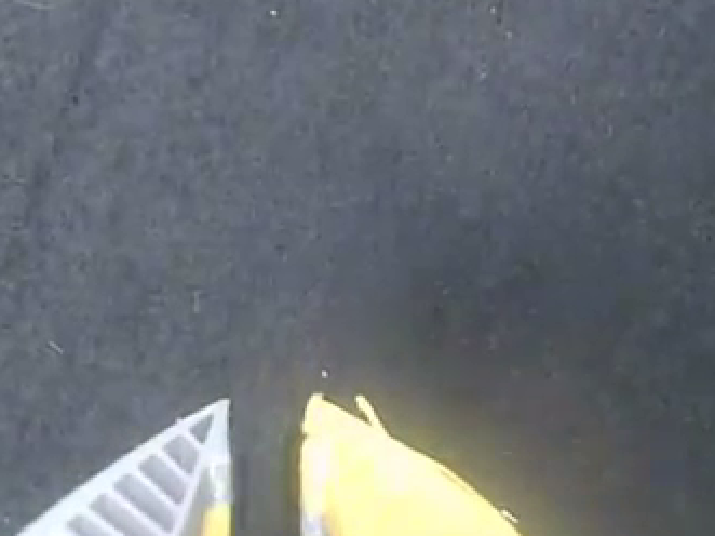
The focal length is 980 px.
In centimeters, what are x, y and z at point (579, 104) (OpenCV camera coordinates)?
(3.9, -2.9, 17.3)

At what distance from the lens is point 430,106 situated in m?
0.170

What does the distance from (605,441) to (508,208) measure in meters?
0.048

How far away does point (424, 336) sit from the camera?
175 mm

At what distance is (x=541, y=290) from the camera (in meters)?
0.177

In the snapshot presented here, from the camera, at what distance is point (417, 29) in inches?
6.61

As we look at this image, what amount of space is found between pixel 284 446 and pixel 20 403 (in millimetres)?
46

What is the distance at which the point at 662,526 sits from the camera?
0.613 feet

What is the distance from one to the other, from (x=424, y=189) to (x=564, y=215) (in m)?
0.026

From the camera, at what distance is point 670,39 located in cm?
17.4

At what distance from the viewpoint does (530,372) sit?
0.179m

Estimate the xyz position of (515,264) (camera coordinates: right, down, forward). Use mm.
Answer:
(28, -1, 176)

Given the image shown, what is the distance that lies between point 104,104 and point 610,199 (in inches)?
3.53

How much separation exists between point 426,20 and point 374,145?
23mm

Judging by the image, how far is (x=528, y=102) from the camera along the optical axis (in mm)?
172

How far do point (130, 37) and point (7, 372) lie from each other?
0.060 metres

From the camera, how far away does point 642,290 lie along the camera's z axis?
0.590ft

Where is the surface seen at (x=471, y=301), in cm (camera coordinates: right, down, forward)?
(2.0, 0.6, 17.6)
